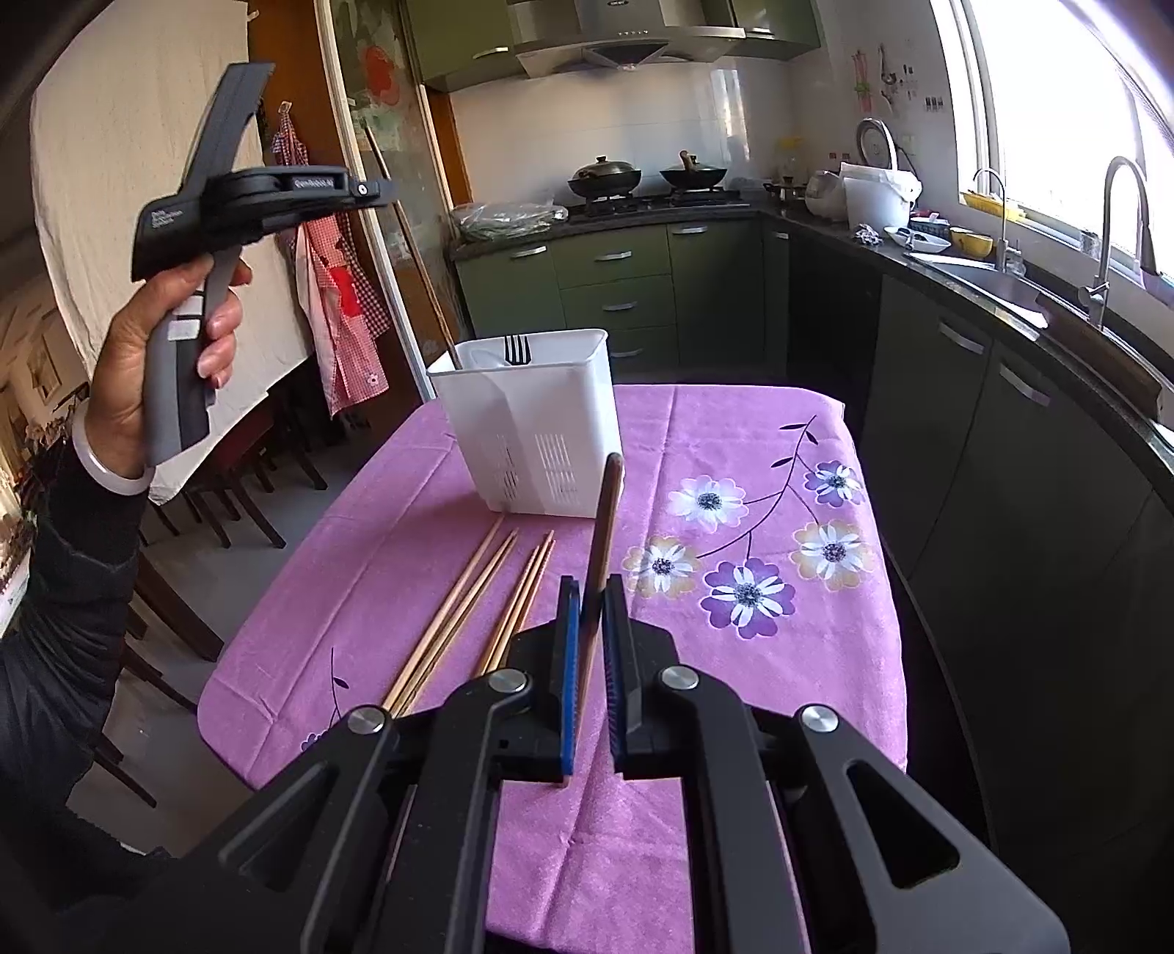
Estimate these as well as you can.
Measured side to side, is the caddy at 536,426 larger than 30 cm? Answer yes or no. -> No
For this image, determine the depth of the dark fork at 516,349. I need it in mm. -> 377 mm
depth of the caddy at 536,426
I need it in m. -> 0.352 m
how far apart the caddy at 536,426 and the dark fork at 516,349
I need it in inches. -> 3.1 in
